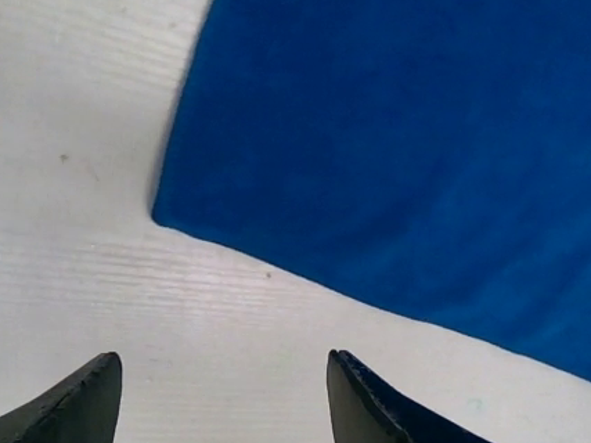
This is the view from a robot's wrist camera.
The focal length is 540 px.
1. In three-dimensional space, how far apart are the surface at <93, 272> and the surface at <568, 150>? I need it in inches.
Roughly 9.6 in
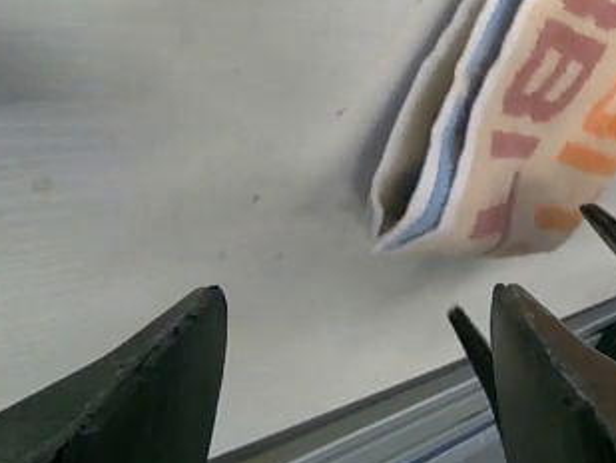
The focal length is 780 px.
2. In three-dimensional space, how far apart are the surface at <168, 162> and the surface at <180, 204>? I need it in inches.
Roughly 0.6 in
